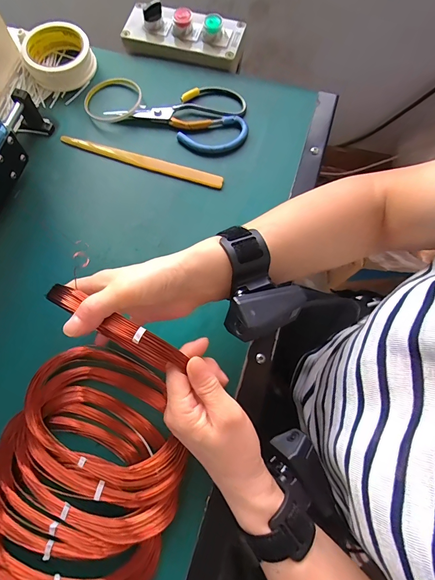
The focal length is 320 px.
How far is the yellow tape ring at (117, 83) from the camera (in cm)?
45.0
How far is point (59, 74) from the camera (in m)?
0.448
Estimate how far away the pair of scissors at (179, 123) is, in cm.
44.0
